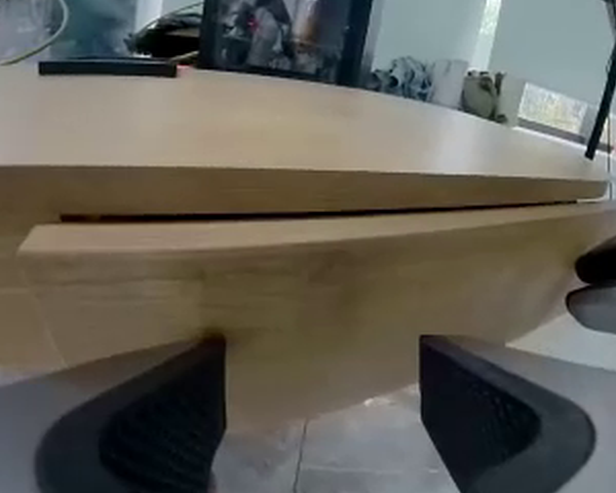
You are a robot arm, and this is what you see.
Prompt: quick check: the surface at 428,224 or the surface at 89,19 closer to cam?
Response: Looks like the surface at 428,224.

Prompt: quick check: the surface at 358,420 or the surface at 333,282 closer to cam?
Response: Looks like the surface at 333,282.

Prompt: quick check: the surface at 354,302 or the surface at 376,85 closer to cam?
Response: Looks like the surface at 354,302.

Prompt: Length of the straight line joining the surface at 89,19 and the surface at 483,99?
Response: I'd say 1768 mm.

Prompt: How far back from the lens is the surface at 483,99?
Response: Close to 1150 mm.

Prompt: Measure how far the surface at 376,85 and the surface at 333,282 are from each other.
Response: The distance is about 1418 mm.

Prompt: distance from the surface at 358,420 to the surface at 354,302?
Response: Looks like 472 mm.

